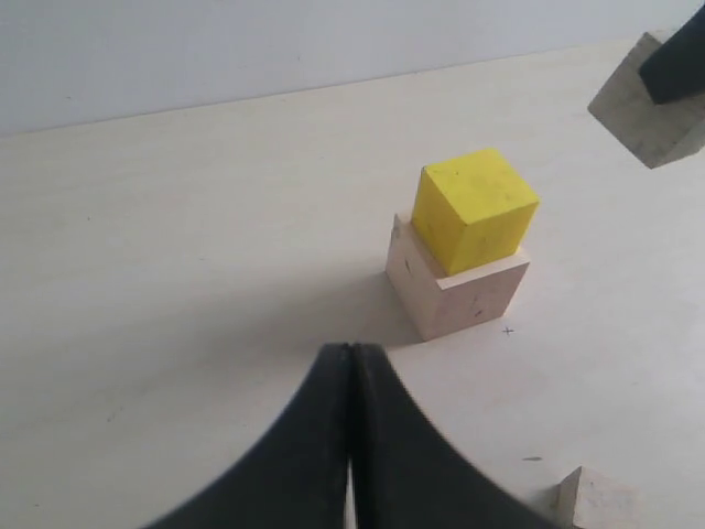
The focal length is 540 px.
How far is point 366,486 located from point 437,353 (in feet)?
1.243

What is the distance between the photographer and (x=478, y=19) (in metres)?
0.684

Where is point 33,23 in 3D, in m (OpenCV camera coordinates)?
(-0.296, -0.202, 0.512)

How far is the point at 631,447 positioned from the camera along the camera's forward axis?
0.408 metres

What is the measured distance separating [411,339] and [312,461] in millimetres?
390

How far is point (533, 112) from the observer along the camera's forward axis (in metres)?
0.670

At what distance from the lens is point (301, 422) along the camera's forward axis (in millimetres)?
83

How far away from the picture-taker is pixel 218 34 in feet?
1.911

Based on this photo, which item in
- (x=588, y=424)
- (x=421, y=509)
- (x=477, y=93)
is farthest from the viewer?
(x=477, y=93)

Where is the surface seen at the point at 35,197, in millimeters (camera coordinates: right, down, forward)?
(-305, -41, 532)

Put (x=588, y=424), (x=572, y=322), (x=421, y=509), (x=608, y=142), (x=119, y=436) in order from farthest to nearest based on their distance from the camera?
(x=608, y=142) > (x=572, y=322) > (x=588, y=424) > (x=119, y=436) > (x=421, y=509)

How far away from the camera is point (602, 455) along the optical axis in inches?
15.85

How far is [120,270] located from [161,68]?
0.238 meters

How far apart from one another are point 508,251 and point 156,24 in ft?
1.352

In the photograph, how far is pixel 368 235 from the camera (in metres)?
0.525

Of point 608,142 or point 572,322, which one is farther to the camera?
point 608,142

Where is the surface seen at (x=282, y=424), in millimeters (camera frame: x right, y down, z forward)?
(-10, 28, 83)

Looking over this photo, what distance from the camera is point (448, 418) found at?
0.413 metres

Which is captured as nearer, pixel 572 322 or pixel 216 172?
pixel 572 322

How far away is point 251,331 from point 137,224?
0.541 feet

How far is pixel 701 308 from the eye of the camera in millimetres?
495

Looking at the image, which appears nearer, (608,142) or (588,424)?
(588,424)

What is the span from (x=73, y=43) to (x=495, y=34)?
49.8 cm
